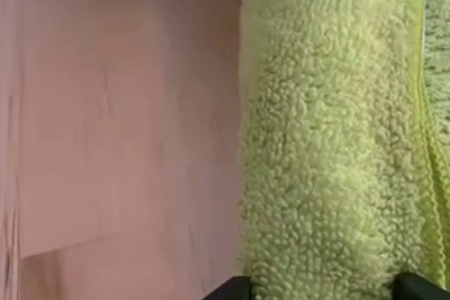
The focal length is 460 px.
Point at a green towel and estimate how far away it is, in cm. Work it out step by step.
Position in the image: (351, 210)
Edges: (245, 182), (446, 167)
Apparent size = sqrt((446 - 245)**2 + (182 - 167)**2) = 202 px
Actual size ~ 5.1 cm
Distance from the camera = focal length * actual size / apparent size = 460 * 5.1 / 202 = 11.6 cm
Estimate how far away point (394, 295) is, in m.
0.10
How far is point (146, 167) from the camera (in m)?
0.13
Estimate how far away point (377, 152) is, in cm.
11.4
